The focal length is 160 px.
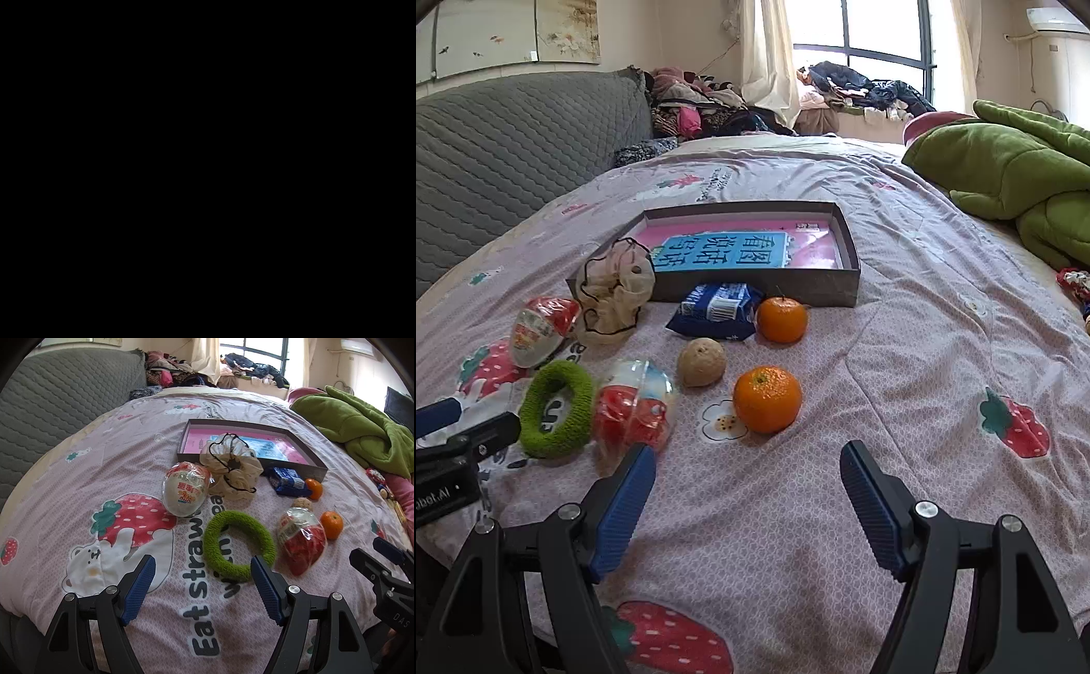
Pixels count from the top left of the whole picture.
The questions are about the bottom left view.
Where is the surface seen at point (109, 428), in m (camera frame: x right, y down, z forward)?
(-0.324, -0.294, 0.413)

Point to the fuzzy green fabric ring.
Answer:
(238, 545)

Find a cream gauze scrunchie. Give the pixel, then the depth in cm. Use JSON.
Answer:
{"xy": [231, 467], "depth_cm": 21.3}

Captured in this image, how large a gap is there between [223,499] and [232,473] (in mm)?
37

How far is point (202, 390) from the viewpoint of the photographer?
3.518 ft

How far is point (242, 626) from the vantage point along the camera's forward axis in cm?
11.1

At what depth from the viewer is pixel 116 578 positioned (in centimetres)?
13.5

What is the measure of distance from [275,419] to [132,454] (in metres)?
0.578

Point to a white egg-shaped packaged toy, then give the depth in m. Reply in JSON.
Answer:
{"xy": [185, 492], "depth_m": 0.165}

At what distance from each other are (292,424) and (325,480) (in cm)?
40.1

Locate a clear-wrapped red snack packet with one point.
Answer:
[302, 545]

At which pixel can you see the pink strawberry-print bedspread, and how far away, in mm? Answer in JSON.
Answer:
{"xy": [77, 472], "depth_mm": 249}

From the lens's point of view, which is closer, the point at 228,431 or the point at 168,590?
the point at 168,590

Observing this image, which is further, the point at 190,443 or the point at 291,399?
the point at 291,399

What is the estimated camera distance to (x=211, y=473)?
21.1cm

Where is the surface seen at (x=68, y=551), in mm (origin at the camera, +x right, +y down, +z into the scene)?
(-175, 46, 147)

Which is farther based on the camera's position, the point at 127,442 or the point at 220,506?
the point at 127,442

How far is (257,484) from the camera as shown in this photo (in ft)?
0.779

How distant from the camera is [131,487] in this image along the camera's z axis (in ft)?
0.737

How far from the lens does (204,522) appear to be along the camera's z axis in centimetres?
18.5

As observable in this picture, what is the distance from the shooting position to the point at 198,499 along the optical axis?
0.578 feet

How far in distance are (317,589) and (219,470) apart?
0.192 m
